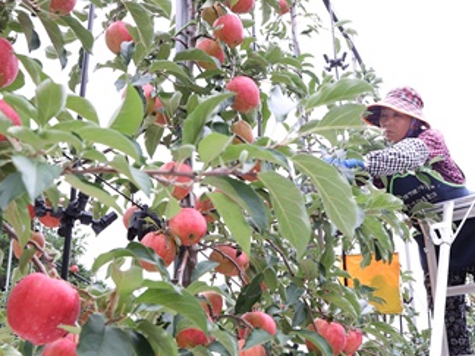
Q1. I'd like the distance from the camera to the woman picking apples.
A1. Roughly 3.85 m from the viewpoint.

